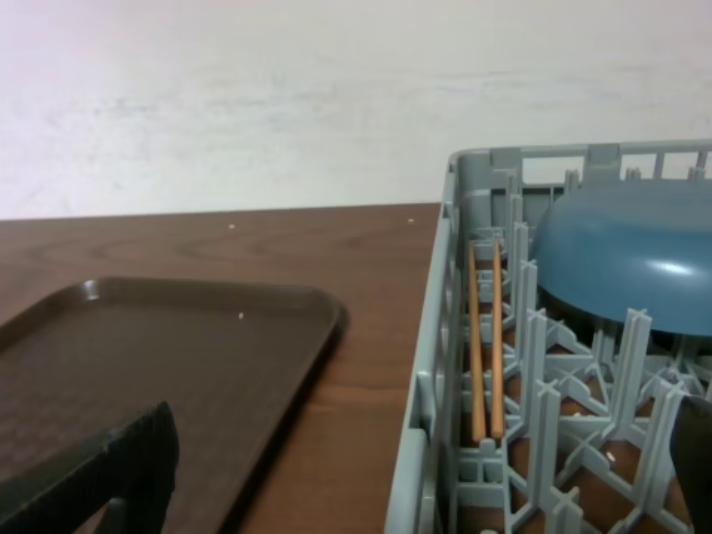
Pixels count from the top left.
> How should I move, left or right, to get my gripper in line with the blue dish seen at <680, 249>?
Relative to the end effector, the blue dish seen at <680, 249> falls on the right.
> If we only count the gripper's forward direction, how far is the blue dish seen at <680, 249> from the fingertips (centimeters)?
The approach-axis offset between the TCP and the blue dish seen at <680, 249> is 17.7 centimeters.
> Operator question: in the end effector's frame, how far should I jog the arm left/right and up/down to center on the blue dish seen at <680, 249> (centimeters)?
To line the gripper up with the blue dish seen at <680, 249> in its own frame, it should move 14.1 centimeters right and 3.3 centimeters down.
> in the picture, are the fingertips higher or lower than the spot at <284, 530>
In the picture, the fingertips appear higher than the spot at <284, 530>.
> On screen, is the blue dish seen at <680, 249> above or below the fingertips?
The blue dish seen at <680, 249> appears above the fingertips in the photo.
